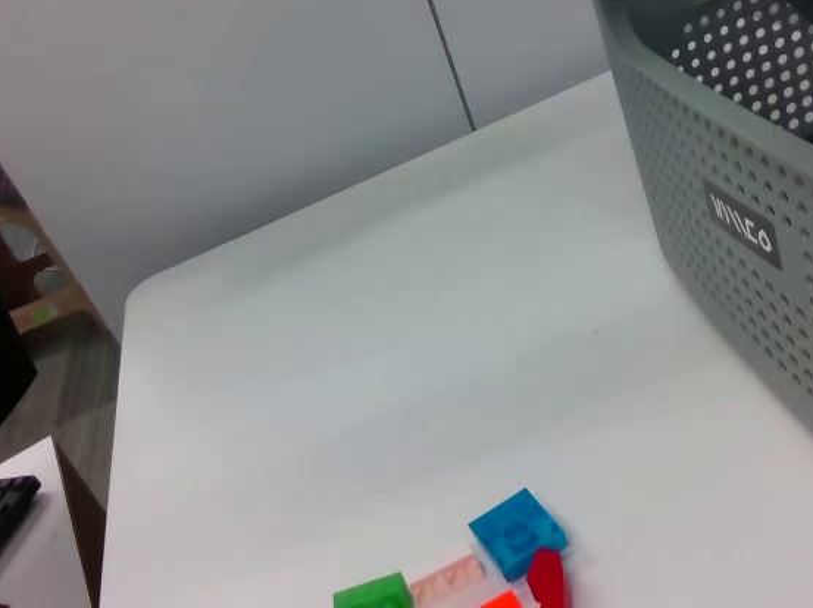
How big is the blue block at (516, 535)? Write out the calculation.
True span ≈ 3.1 cm
Endpoints: (488, 554), (549, 515)
Span in pixels = √((549 - 488)² + (554 - 515)²) = 72 px
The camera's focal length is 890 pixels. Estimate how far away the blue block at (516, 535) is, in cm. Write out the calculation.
Distance = focal length · true span / span in pixels = 890 · 3.1 / 72 = 38.3 cm
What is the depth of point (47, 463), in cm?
98.1
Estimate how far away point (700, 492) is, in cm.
37.9
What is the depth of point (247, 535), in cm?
46.1
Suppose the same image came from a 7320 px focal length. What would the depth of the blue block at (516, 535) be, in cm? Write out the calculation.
Distance = focal length · true span / span in pixels = 7320 · 3.1 / 72 = 315.2 cm
